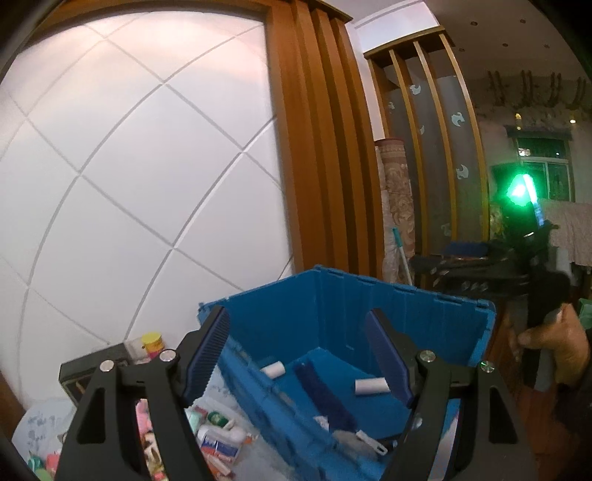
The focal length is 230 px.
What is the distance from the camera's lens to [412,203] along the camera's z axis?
3.907ft

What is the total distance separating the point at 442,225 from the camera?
123.3 cm

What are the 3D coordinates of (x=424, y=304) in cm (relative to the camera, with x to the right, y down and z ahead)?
(29.4, 12.3, 44.9)

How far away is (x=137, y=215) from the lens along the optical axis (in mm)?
588

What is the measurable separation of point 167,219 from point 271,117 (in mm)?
580

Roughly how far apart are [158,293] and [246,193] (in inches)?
18.77

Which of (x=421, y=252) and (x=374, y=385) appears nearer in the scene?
(x=374, y=385)

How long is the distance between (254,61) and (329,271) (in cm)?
93.7

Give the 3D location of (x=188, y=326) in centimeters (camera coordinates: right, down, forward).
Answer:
(-38.0, 27.2, 71.8)

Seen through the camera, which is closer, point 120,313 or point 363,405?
point 363,405

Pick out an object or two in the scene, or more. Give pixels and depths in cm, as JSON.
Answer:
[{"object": "blue bristle brush", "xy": [326, 396], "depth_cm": 54.5}, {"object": "blue plastic crate", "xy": [437, 315], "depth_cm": 42.0}]

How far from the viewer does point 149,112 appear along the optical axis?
546mm

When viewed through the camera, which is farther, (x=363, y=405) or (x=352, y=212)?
(x=352, y=212)

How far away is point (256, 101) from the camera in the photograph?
77.3cm

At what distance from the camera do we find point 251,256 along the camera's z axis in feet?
2.784

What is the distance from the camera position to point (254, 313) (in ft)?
2.117

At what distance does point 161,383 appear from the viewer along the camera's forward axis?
0.061 m

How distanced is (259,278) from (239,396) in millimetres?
538
